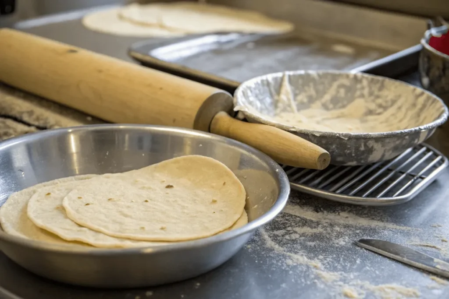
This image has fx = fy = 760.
* **viewer distance to the pale dough disc at (70,230):** 59.1 centimetres
* **viewer distance to the metal baking sheet at (251,56):** 104.3 centimetres
* **longest extent of the pale dough disc at (70,230):** 17.3 centimetres
